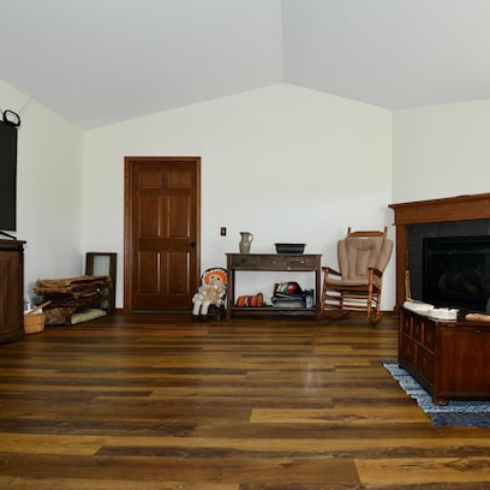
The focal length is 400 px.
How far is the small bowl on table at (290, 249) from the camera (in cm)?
450.4
